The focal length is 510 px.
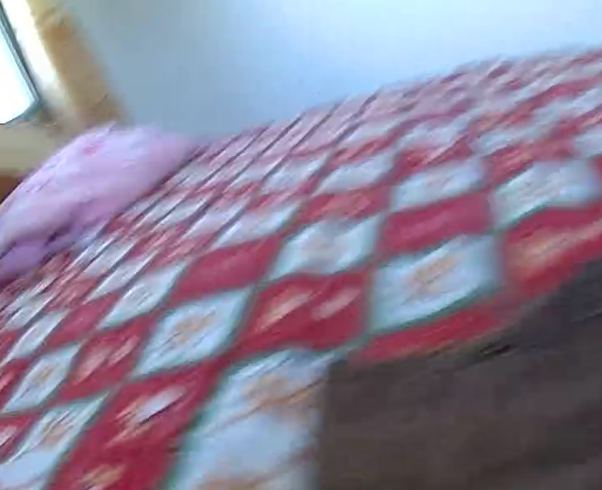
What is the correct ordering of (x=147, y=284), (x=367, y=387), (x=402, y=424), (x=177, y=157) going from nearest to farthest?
(x=402, y=424)
(x=367, y=387)
(x=147, y=284)
(x=177, y=157)

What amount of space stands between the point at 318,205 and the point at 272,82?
1.644 m

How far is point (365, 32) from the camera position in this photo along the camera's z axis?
6.353 ft

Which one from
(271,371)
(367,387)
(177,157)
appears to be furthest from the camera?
(177,157)

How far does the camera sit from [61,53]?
155.8 centimetres

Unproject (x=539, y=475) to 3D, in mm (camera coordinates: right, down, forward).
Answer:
(87, 79, 154)

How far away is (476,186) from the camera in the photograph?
0.460 meters

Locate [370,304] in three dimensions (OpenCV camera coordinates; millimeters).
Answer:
(47, 40, 343)

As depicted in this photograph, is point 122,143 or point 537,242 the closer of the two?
point 537,242

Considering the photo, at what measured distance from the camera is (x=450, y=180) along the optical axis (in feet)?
1.651

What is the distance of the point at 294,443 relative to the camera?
0.778 ft

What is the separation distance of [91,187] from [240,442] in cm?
92.9

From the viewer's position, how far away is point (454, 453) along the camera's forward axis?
18.5 centimetres

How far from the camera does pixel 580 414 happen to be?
0.553ft

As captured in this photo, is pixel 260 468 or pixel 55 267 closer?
pixel 260 468

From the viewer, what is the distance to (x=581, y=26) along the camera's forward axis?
1739 millimetres

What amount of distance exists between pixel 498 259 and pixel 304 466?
19.8cm

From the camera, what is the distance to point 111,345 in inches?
17.26

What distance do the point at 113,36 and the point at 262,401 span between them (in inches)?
84.47

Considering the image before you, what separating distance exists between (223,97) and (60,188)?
1202 millimetres

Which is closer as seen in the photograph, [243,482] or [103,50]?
[243,482]

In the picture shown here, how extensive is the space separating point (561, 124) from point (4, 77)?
1.732 meters

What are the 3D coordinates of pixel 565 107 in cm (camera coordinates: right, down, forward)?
(36.1, -21.2, 62.8)
